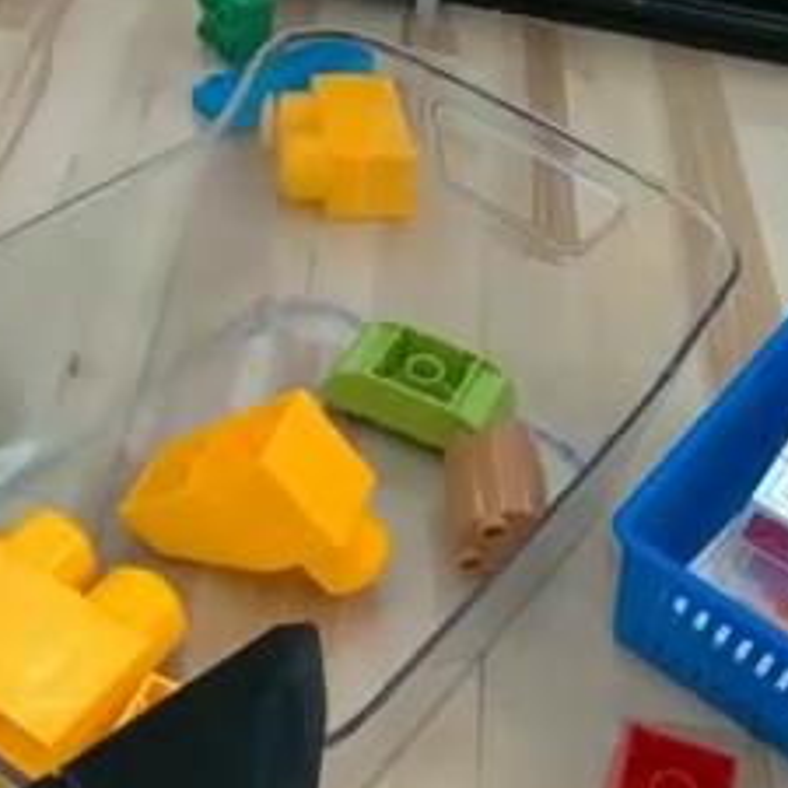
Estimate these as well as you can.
To grasp the green brick at pixel column 422, row 386, the gripper must open about 4 cm.
The green brick at pixel column 422, row 386 has a depth from the camera of 39 cm.
The z-distance from the camera to the small blue tray at pixel column 688, row 628 is 33 cm.
Physically, the green brick at pixel column 422, row 386 is about 6 cm in length.
